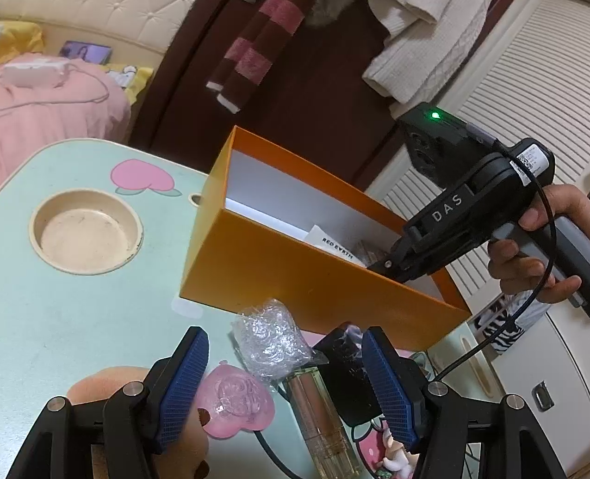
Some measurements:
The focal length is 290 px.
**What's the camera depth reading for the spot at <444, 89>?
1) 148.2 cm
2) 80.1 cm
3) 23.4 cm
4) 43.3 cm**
2)

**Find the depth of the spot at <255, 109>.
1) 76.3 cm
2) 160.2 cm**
1)

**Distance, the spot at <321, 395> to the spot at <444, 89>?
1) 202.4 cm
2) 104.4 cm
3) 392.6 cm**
2)

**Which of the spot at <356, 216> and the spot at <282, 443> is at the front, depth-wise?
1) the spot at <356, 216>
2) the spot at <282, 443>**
2)

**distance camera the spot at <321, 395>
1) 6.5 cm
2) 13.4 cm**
2)

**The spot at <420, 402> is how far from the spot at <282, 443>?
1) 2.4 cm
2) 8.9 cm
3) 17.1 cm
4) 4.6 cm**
2)

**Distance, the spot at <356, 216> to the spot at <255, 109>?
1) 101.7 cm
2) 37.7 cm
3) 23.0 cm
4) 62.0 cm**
4)

